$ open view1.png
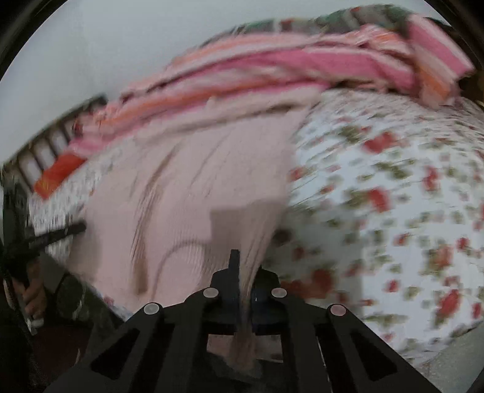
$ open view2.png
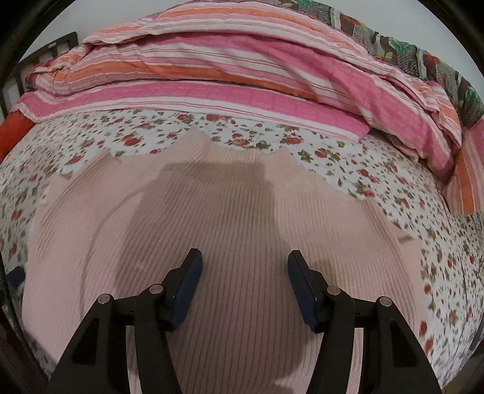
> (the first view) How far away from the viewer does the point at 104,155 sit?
52.0 centimeters.
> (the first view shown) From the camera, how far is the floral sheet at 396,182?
Somewhere near 10.7 centimeters.
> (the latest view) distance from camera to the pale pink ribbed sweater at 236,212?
That's 15.7 centimeters.
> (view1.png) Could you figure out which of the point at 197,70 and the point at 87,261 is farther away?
The point at 197,70, by depth.
